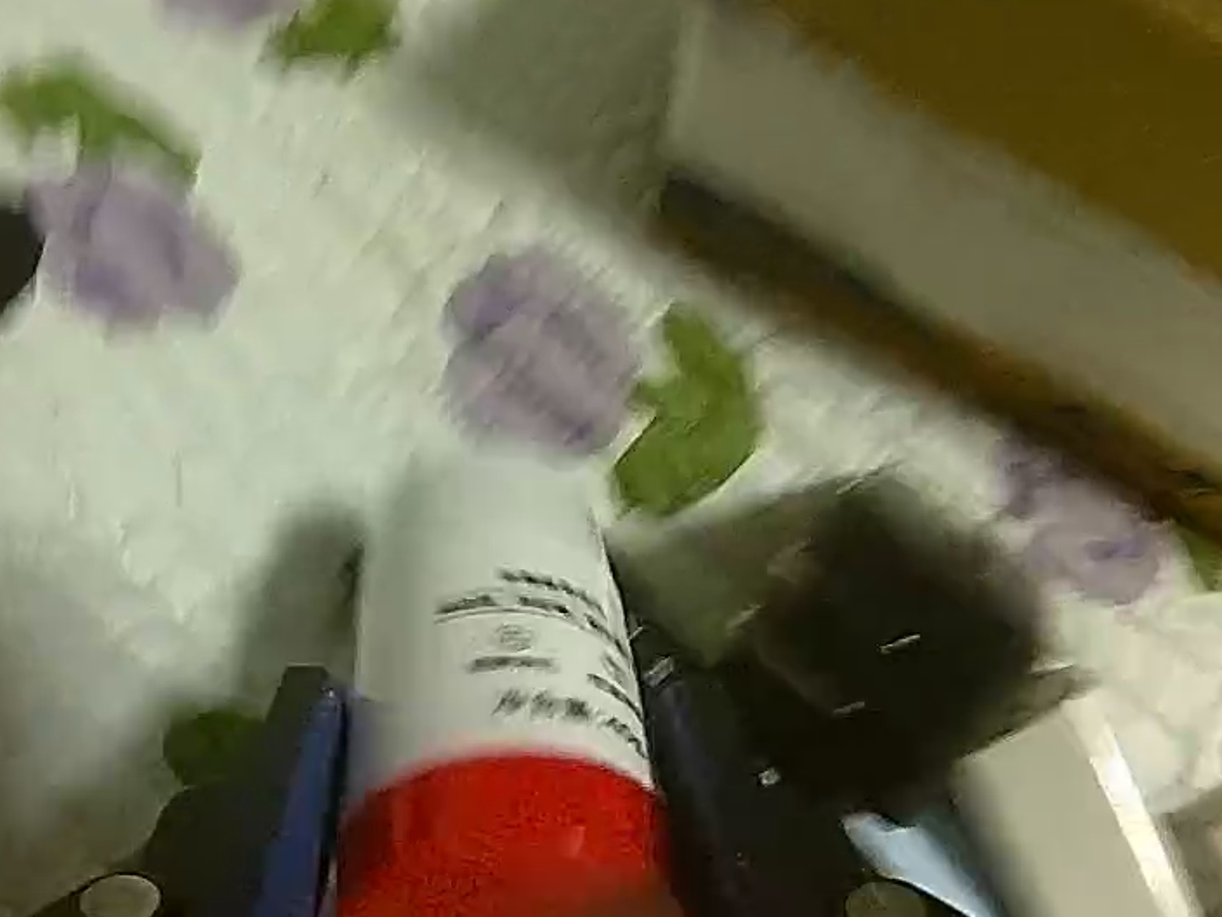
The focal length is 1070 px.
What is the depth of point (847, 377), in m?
0.220
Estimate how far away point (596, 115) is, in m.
0.254
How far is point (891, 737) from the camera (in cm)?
14.6
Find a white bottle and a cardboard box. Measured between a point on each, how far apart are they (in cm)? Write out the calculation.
White bottle: at (497, 646), depth ≈ 11.3 cm
Cardboard box: at (1165, 73), depth ≈ 13.9 cm
Gap in the image plane ≈ 13.1 cm
Depth gap = 13.9 − 11.3 = 2.6 cm
Total distance = √(gap in the image plane² + depth gap²) = √(13.1² + 2.6²) = 13.4 cm
